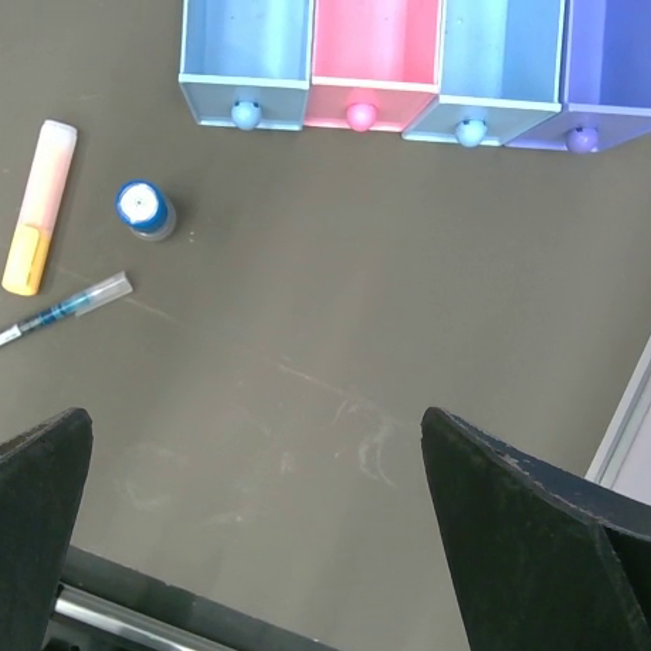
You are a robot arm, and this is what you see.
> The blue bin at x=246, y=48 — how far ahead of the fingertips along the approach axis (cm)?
31.5 cm.
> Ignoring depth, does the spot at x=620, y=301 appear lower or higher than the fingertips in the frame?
Higher.
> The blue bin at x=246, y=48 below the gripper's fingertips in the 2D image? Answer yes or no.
No.
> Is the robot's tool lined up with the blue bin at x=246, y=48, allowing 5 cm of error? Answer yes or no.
yes
